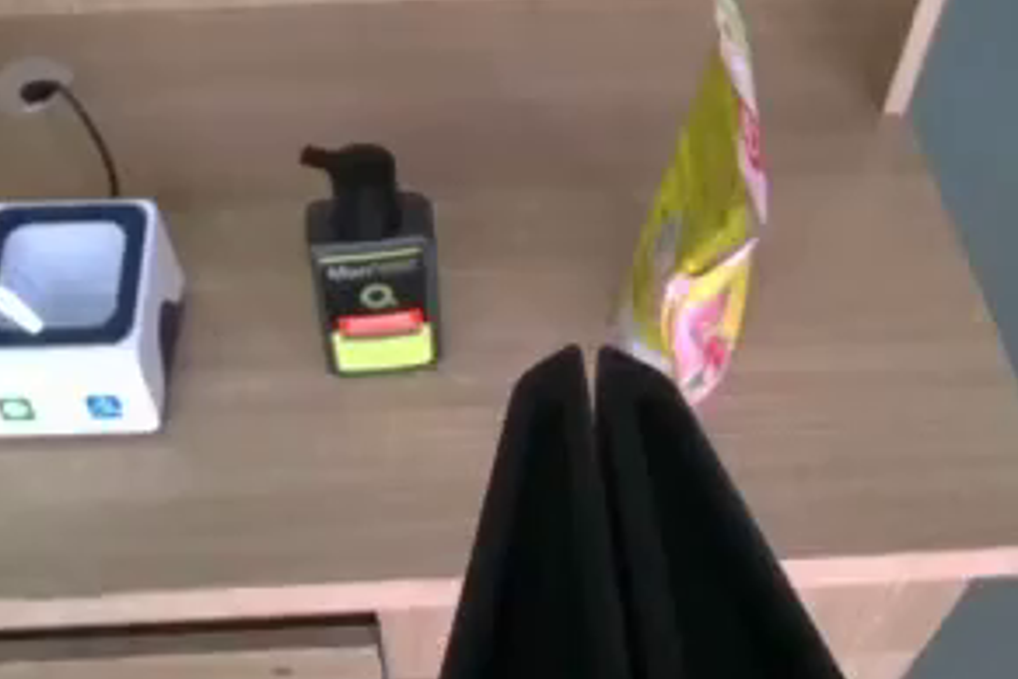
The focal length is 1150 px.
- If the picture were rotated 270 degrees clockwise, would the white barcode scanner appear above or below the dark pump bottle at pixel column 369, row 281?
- below
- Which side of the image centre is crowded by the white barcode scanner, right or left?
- left
